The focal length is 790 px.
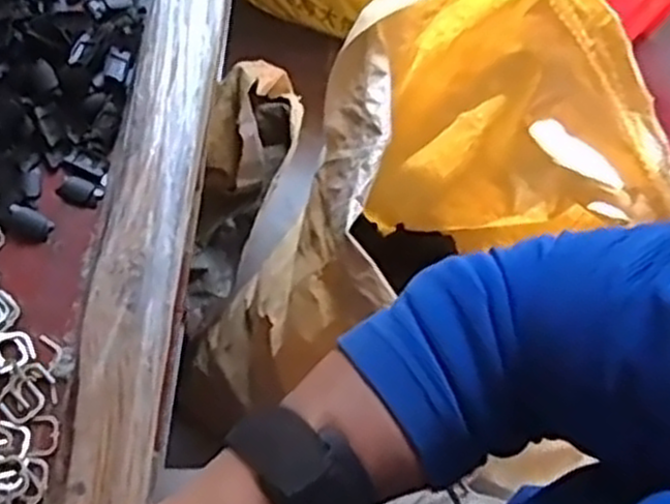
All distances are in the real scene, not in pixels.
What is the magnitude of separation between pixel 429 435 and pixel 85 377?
0.16 meters

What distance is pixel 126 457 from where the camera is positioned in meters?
0.35

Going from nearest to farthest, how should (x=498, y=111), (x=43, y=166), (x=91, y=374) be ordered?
(x=91, y=374) < (x=43, y=166) < (x=498, y=111)

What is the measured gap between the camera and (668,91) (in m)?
1.51

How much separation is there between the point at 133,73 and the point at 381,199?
22.62 inches

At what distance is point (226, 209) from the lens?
99.5 cm

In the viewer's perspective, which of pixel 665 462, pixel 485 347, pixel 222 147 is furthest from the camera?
pixel 222 147

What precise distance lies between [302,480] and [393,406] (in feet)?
0.15

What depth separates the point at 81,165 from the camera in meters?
0.42

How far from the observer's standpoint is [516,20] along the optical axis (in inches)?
26.97

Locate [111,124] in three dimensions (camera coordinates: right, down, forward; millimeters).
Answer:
(-127, -72, 432)

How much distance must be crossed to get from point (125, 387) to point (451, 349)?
0.498 ft

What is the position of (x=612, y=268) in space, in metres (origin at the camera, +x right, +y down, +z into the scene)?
(0.090, 0.005, 0.285)

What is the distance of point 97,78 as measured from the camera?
1.430ft

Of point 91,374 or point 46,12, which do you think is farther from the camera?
point 46,12

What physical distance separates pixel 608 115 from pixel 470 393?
0.44 m

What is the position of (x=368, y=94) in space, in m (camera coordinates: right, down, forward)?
(0.024, -0.118, 0.598)

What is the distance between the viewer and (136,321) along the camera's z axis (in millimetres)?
378

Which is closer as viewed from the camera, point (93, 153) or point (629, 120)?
point (93, 153)

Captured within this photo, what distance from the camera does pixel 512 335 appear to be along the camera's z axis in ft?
1.01

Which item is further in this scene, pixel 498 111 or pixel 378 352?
pixel 498 111

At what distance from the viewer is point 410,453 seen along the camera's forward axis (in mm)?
303
